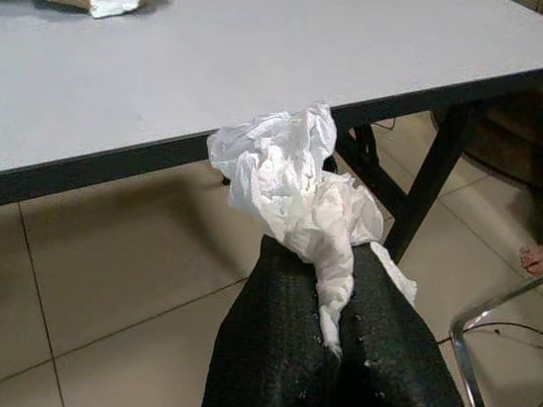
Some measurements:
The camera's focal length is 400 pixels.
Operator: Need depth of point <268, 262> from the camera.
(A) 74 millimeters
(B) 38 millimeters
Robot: (A)
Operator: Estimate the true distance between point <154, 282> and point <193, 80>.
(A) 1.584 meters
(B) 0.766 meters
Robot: (B)
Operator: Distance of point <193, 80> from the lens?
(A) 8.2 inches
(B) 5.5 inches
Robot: (A)
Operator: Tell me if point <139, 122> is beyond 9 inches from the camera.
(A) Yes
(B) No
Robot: (B)
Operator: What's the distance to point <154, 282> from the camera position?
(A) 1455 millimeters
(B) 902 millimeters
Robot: (B)
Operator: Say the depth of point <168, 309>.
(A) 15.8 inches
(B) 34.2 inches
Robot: (B)
